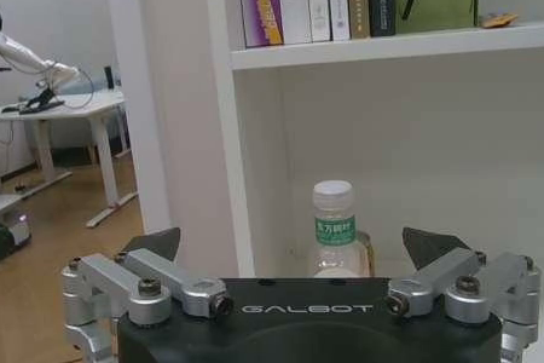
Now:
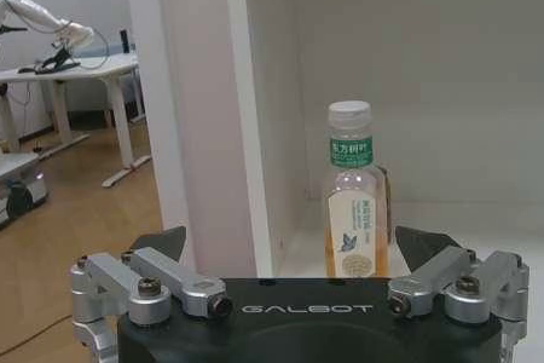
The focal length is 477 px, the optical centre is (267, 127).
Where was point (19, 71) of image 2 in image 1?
[3, 111]
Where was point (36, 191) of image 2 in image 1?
[19, 233]
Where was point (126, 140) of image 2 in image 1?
[110, 178]
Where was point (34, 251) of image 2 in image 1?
[17, 296]
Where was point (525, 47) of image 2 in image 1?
[495, 114]
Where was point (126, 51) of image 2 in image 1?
[110, 87]
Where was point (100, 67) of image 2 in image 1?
[85, 106]
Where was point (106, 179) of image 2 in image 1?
[91, 219]
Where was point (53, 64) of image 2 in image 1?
[37, 104]
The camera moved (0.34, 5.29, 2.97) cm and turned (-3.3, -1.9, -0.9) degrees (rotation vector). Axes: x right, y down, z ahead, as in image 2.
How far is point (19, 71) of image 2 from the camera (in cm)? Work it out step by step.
Match in image 1: (3, 111)
Lens distortion: small
Corrected for the turn = (3, 111) rotated by (3.3, 1.9, 0.9) degrees = (23, 80)
Parallax in y = 80 − 71 = 9 px, too small to triangulate
Depth by eye ≈ 326.9 cm
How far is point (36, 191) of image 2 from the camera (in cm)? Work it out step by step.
Match in image 1: (19, 233)
Lens distortion: small
Corrected for the turn = (19, 233) rotated by (3.3, 1.9, 0.9) degrees = (40, 199)
Parallax in y = 199 − 191 = 8 px, too small to triangulate
Depth by eye ≈ 275.2 cm
